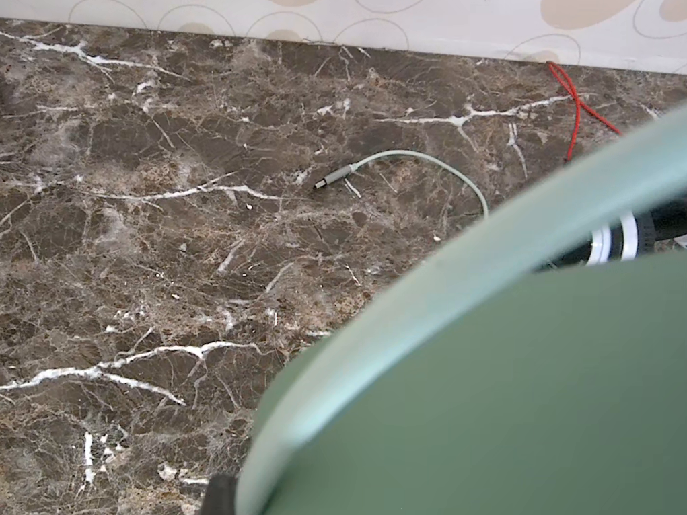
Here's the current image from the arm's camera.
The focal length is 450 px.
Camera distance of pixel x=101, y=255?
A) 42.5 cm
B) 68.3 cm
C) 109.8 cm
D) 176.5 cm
A
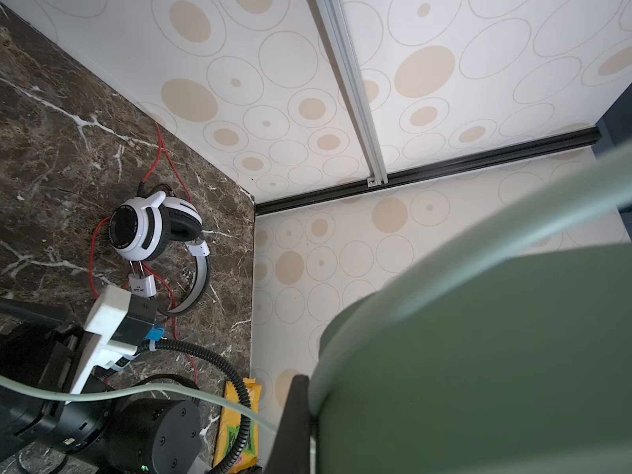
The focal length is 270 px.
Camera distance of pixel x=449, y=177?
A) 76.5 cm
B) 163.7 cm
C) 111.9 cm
A
